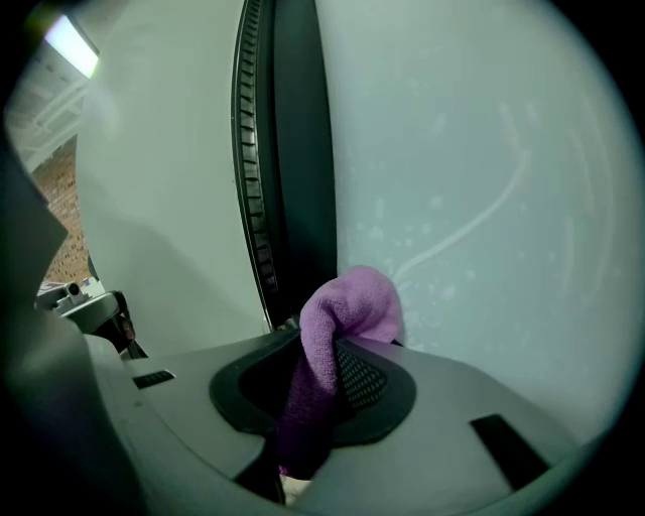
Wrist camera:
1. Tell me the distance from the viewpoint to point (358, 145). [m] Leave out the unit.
0.100
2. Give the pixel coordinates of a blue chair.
Not in the image.
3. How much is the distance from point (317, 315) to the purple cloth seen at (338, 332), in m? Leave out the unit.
0.020
